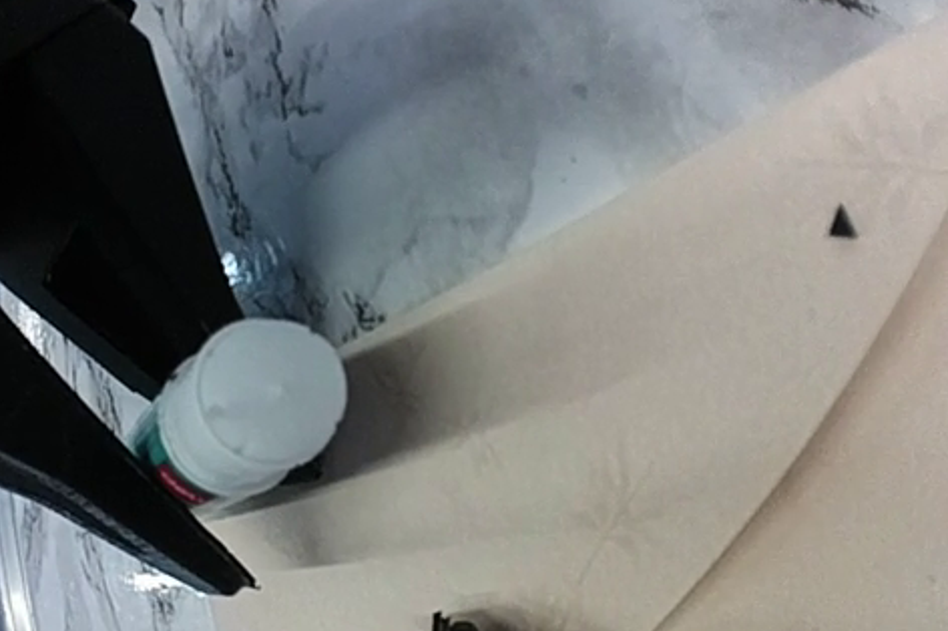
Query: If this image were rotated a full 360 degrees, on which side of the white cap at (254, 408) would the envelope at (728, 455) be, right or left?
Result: right
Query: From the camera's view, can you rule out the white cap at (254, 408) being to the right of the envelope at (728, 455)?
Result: yes
